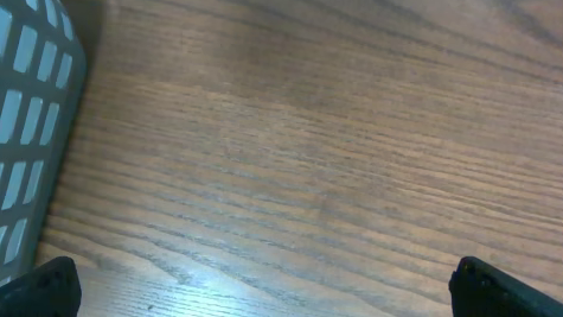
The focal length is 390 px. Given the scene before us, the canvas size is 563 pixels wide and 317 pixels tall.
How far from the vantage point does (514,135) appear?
0.288m

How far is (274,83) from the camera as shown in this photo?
0.282 meters

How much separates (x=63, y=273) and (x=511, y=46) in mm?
319

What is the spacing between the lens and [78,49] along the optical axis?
250mm

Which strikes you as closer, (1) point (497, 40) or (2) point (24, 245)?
(2) point (24, 245)

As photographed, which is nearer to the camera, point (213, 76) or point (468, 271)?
point (468, 271)

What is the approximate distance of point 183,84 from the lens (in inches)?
10.99

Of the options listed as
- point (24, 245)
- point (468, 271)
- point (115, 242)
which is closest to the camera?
point (468, 271)

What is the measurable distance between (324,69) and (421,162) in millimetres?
98

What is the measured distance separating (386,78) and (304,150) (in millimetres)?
81

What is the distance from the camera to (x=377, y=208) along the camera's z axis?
0.926 ft

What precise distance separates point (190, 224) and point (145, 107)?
0.302ft

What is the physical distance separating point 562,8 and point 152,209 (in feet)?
1.111

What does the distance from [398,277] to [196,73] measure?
0.208 meters

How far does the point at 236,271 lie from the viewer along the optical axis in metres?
0.277

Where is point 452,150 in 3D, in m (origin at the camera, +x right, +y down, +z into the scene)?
(0.124, -0.006, 0.286)

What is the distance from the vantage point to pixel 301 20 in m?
0.284

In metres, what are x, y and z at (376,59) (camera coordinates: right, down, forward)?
(0.070, -0.073, 0.285)

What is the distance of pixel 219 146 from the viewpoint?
279 mm

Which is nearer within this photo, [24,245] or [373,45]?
[24,245]

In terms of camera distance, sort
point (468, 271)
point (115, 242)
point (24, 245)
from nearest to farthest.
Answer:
point (468, 271), point (24, 245), point (115, 242)

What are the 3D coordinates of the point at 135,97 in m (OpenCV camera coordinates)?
(-0.108, -0.045, 0.277)

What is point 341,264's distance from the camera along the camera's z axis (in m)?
0.280
